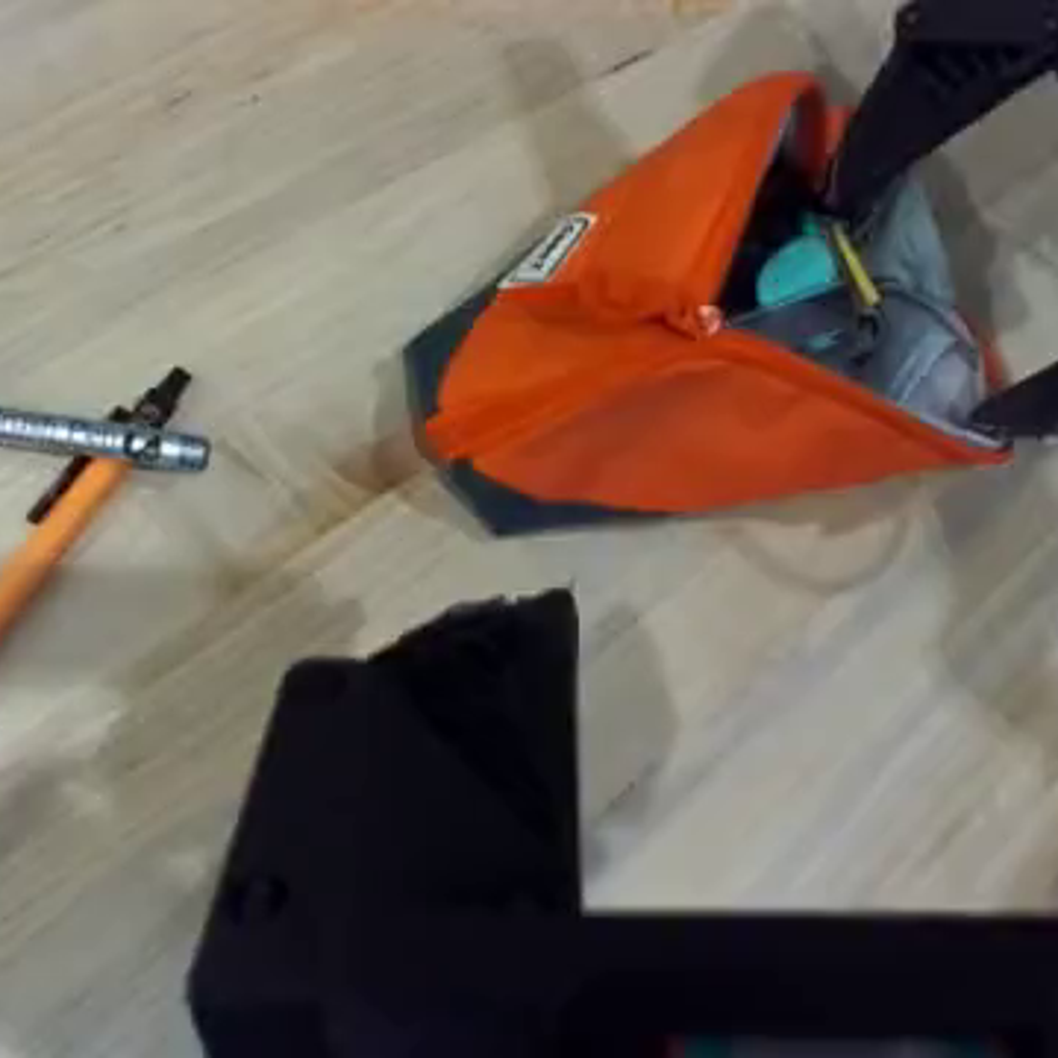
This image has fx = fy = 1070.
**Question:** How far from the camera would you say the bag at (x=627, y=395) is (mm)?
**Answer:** approximately 323 millimetres

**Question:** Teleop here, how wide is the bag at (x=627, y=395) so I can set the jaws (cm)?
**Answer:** approximately 12.3 centimetres

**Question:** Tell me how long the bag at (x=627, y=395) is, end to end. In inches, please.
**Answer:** approximately 8.5 inches

